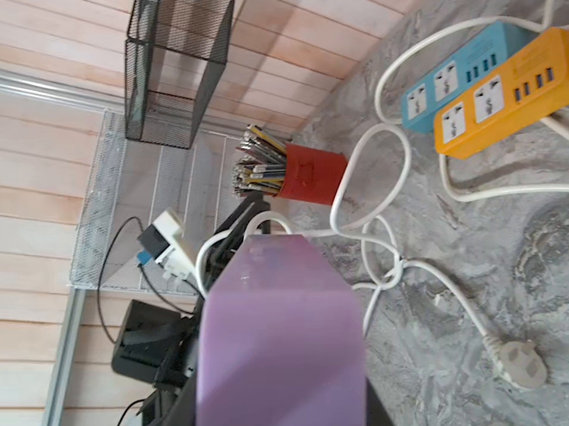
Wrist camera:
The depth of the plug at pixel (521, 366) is 12.9 in.
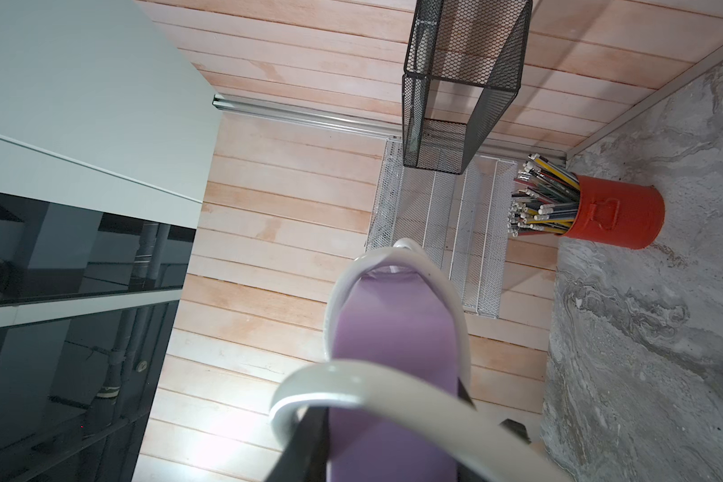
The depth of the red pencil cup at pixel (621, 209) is 16.5 in.
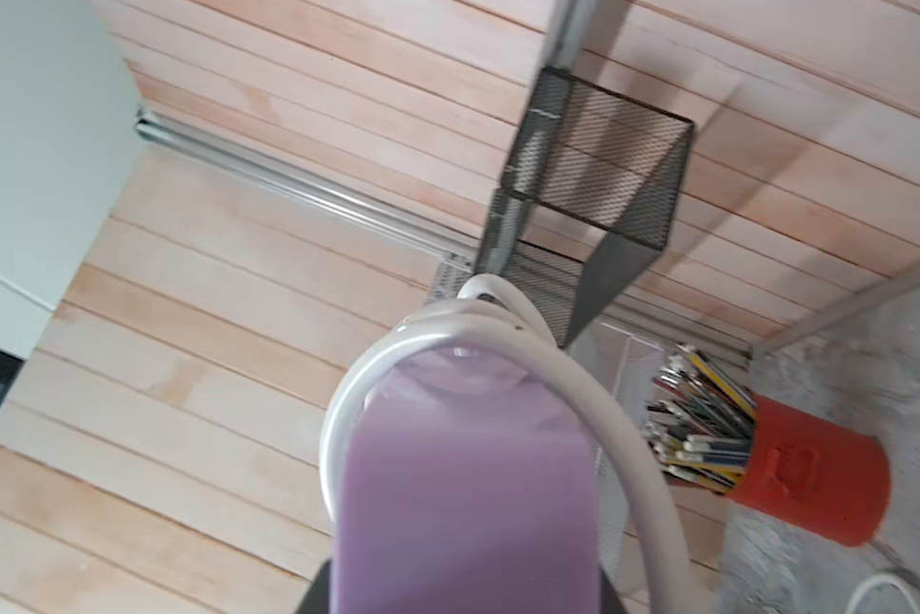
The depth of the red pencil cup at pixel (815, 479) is 20.5 in.
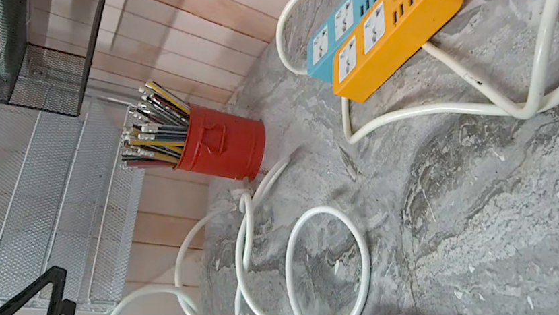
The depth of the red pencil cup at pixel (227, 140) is 25.6 in.
